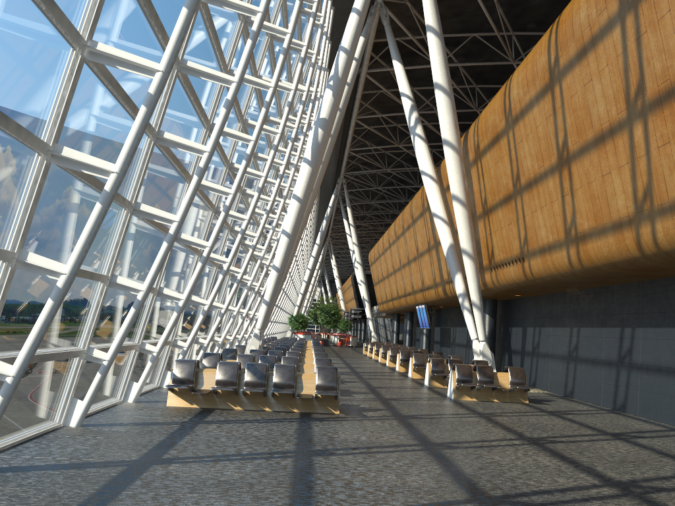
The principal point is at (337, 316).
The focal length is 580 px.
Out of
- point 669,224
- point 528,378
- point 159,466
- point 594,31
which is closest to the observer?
point 159,466

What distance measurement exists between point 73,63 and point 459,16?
27.4 meters

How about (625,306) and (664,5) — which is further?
(625,306)

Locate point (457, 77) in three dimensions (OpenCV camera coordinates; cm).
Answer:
(742, -1482, 3606)

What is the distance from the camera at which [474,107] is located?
35964mm

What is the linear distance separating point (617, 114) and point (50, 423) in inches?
404

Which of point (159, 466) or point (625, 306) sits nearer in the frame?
point (159, 466)

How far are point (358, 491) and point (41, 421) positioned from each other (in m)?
4.69

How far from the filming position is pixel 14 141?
5.30 meters

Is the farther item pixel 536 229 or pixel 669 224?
pixel 536 229

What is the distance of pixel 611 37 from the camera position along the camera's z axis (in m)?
9.66

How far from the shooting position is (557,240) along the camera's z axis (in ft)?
42.9

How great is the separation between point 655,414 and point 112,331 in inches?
432

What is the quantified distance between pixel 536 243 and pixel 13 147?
11923 mm

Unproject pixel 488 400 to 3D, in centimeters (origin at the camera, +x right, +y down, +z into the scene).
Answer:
(376, 211, 1446)

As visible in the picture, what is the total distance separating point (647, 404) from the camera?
41.5 feet

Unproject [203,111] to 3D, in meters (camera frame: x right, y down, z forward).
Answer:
(-2.42, -3.70, 10.49)

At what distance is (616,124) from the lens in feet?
32.9

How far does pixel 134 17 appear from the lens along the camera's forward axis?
6873mm

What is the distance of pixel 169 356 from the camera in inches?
547

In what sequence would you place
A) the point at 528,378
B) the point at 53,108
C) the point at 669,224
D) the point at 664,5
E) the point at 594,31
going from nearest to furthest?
the point at 53,108 → the point at 664,5 → the point at 669,224 → the point at 594,31 → the point at 528,378

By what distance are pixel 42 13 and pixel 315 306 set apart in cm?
4768

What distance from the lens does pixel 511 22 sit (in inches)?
1170
